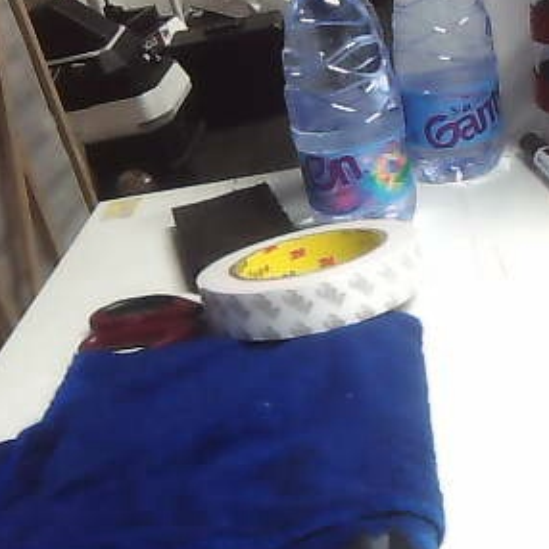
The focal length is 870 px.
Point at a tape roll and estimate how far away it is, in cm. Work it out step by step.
Pixel: (315, 279)
Edge pixels: (206, 307), (417, 254)
Size in pixels = sqrt((417 - 206)^2 + (307 - 254)^2) = 218 px
Physical size ≈ 11.1 cm
Depth = focal length * physical size / size in pixels = 870 * 11.1 / 218 = 44.3 cm
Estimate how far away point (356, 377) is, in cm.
38.6
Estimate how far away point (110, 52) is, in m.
2.852
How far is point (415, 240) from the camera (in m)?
0.449
